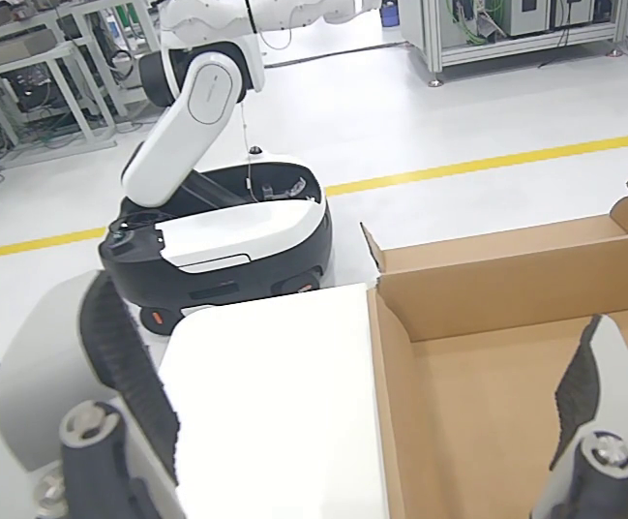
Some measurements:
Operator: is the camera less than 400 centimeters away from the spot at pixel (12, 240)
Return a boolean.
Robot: true
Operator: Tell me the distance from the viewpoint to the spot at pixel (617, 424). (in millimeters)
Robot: That's 84 millimeters.
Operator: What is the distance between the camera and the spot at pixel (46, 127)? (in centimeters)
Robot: The spot at pixel (46, 127) sits about 410.6 centimeters away.
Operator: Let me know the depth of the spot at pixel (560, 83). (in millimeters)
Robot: I'd estimate 2613 millimeters.
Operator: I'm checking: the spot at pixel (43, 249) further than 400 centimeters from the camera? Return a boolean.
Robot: false
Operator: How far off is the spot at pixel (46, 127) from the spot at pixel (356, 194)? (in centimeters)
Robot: Somewhere around 327.1 centimeters.
